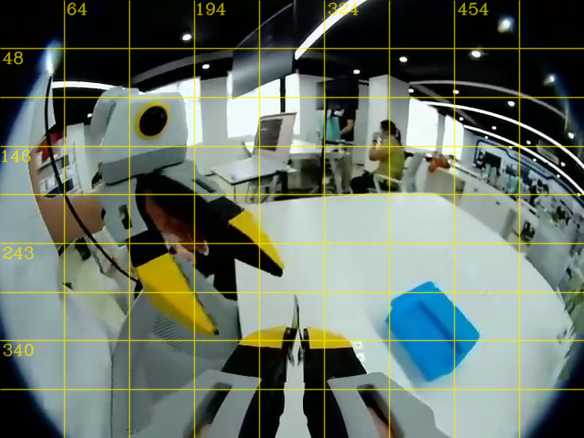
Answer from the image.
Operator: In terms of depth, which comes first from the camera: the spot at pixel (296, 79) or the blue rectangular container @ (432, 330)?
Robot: The blue rectangular container @ (432, 330).
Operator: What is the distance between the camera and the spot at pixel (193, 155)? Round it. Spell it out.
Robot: Three hundred eighty-six centimetres.
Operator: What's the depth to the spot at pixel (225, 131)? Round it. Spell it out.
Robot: Three hundred seventy-six centimetres.
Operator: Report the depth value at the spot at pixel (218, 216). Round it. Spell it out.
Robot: Twelve centimetres.
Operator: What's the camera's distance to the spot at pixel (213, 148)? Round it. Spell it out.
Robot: Three hundred eighty-nine centimetres.
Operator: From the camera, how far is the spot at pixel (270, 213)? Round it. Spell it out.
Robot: Sixty-six centimetres.
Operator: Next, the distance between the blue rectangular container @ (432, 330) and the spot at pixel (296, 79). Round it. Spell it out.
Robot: Four hundred eighty-three centimetres.
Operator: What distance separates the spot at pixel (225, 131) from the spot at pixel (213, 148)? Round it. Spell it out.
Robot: Forty-seven centimetres.
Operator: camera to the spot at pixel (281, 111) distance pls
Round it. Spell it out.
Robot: Seventy-five centimetres.
